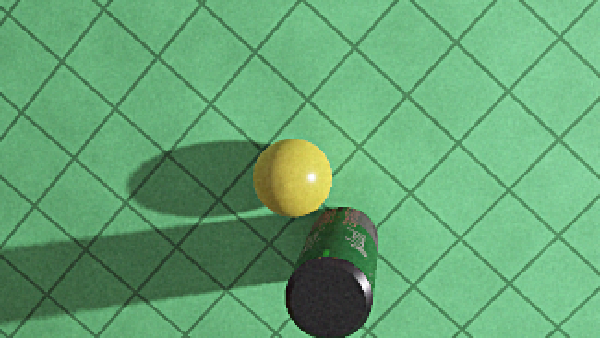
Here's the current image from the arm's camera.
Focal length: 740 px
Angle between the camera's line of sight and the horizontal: 77°
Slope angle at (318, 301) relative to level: 0°
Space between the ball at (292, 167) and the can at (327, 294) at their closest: 0.9 centimetres
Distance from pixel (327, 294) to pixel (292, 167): 10.6 centimetres
